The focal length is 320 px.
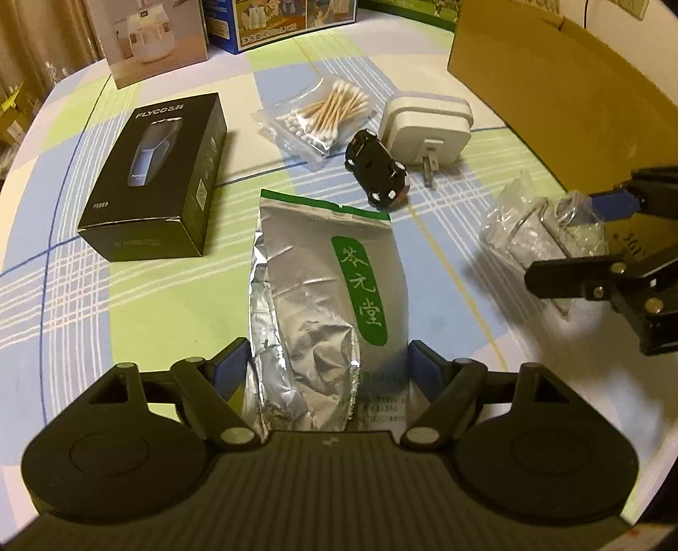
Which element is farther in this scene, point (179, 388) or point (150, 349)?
point (150, 349)

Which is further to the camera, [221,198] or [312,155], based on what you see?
[312,155]

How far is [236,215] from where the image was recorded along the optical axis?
20.7 cm

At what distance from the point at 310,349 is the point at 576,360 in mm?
179

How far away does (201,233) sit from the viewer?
19.0cm

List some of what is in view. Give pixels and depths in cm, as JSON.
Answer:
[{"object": "toy car", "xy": [377, 169], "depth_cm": 20.4}, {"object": "white plug adapter", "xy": [428, 125], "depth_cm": 18.6}, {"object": "silver tea pouch", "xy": [326, 292], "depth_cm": 13.0}, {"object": "black shaver box", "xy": [156, 178], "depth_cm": 16.6}, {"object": "checked counter", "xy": [148, 305], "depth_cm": 17.2}]

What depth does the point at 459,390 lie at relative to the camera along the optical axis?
0.077 m

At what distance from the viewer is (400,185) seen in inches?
7.55

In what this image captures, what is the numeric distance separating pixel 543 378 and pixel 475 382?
2.2 centimetres

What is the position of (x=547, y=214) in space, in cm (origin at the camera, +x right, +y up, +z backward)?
(9.9, 2.5, -11.8)

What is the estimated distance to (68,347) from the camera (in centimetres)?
15.3

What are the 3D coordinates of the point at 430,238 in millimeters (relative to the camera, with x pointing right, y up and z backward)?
(66, 20, -202)

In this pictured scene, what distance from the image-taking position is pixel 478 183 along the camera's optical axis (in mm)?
231

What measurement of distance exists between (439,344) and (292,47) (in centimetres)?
39.6

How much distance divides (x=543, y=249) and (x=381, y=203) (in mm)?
112

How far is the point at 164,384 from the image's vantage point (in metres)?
0.078

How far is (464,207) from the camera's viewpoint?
0.217m

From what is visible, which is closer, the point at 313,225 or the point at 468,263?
the point at 313,225
